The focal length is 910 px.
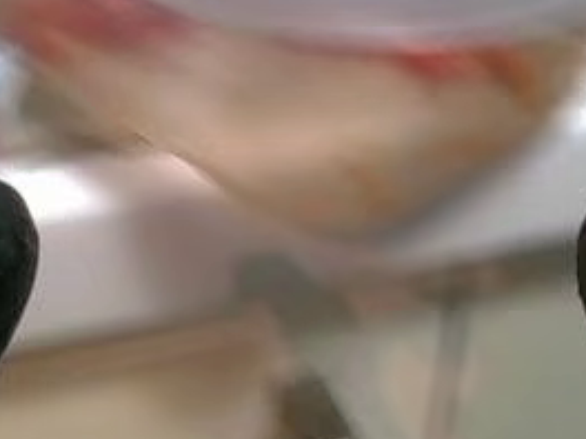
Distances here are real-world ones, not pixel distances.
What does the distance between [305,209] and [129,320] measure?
50 mm

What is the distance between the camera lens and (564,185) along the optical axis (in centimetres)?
24.7

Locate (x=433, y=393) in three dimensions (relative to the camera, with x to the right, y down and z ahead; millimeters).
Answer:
(44, 55, 298)

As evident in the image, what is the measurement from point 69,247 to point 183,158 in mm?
32

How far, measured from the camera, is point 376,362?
27.9 centimetres

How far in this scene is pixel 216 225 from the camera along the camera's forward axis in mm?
208

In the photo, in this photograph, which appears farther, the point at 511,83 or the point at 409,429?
the point at 409,429

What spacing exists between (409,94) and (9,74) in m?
0.087

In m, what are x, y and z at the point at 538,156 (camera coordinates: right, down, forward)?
(0.063, -0.017, 0.237)

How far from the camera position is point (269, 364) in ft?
0.856

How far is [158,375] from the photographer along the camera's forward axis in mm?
246

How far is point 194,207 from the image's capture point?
203 millimetres

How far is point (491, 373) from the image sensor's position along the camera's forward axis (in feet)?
0.993

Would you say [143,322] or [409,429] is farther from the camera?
[409,429]

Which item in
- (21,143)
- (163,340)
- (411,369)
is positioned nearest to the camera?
(21,143)

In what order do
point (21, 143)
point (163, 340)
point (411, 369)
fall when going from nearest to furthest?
point (21, 143) → point (163, 340) → point (411, 369)

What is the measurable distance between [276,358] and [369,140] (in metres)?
0.086

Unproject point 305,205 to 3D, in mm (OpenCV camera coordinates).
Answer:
(3, -4, 208)

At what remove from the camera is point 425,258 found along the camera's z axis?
242 mm

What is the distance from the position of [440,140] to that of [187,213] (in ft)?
0.198

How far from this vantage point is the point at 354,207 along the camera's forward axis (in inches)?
8.44

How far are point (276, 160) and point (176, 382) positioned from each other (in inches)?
3.33
